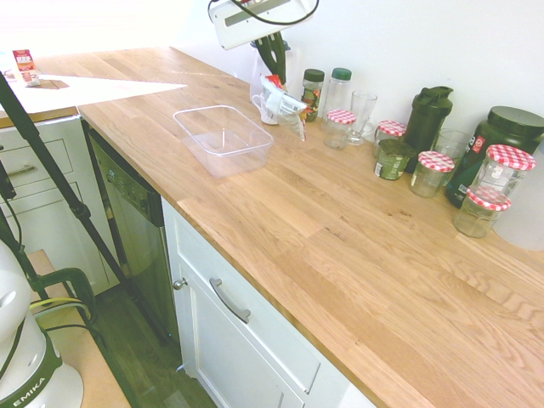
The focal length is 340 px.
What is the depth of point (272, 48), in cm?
66.5
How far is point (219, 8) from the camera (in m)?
0.65
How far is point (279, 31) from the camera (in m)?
0.66
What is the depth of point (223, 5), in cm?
65.4
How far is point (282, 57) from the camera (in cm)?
68.2
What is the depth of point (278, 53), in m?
0.67
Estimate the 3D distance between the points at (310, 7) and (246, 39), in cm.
13.8
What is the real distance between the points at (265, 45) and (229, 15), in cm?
8.8
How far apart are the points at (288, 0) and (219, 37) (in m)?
0.16
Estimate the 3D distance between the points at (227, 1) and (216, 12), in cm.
2.9
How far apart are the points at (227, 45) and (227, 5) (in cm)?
7.1
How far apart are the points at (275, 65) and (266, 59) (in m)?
0.02
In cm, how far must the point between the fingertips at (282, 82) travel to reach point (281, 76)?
1.8
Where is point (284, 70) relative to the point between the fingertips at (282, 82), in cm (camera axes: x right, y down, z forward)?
0.3, -1.8, -1.8
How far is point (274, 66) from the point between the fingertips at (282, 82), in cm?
3.8
